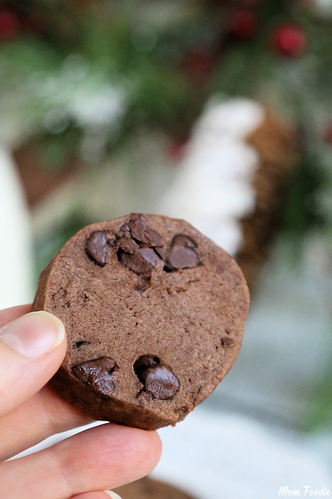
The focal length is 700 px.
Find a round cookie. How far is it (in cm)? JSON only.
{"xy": [144, 319], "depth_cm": 17.5}
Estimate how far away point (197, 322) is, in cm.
17.7
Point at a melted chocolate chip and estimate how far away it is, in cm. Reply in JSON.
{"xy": [96, 374], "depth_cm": 16.4}
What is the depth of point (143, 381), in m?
0.166
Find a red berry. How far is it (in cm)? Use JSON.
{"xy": [289, 40], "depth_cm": 28.0}
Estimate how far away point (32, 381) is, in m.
0.159
